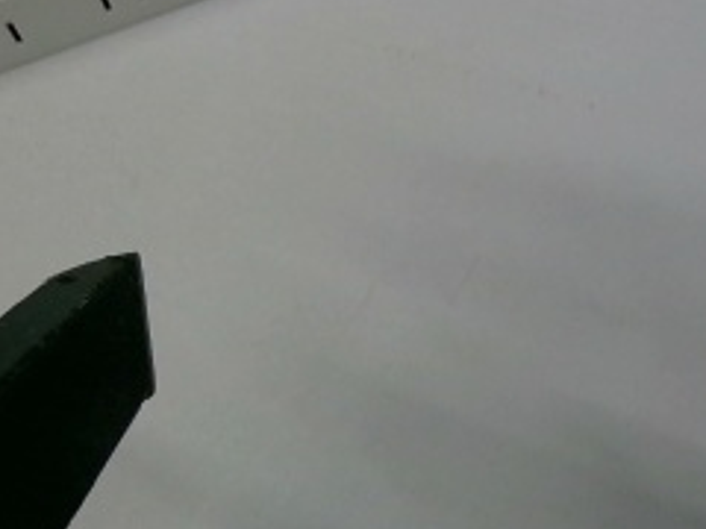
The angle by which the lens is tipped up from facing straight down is 36 degrees.
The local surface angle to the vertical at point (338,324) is 90 degrees.
